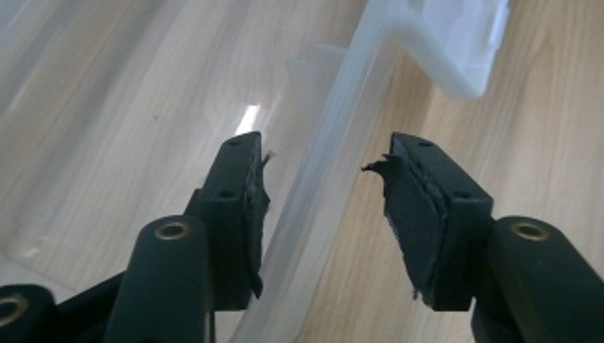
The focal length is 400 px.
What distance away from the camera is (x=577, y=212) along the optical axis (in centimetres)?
17.6

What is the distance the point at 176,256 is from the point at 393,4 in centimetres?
9.6

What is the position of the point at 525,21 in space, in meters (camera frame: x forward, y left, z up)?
(0.218, -0.120, 0.081)

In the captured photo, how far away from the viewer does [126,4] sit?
10.25 inches

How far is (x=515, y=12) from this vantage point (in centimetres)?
22.0

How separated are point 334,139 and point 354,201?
93mm

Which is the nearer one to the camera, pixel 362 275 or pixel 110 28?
pixel 362 275

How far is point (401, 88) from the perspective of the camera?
0.211m

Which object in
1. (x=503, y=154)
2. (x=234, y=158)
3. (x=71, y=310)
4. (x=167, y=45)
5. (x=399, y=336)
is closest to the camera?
(x=71, y=310)

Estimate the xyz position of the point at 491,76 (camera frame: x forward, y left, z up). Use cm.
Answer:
(20.7, -9.7, 4.8)

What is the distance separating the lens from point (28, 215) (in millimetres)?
210

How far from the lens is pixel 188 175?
207 millimetres

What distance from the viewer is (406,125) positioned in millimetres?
203

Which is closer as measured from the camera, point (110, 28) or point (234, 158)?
point (234, 158)

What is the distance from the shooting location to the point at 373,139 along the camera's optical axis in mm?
202

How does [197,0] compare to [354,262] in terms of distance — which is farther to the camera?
[197,0]

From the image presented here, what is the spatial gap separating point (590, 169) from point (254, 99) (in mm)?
165

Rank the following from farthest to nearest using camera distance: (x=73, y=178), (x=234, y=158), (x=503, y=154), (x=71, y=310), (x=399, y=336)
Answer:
(x=73, y=178), (x=503, y=154), (x=399, y=336), (x=234, y=158), (x=71, y=310)

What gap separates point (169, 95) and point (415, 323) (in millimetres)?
173

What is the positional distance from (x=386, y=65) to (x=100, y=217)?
0.170 m

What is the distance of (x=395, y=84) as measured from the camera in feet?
0.697

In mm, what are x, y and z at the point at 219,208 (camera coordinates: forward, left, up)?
(77, 16, -7)

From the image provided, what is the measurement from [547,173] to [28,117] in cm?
28.1
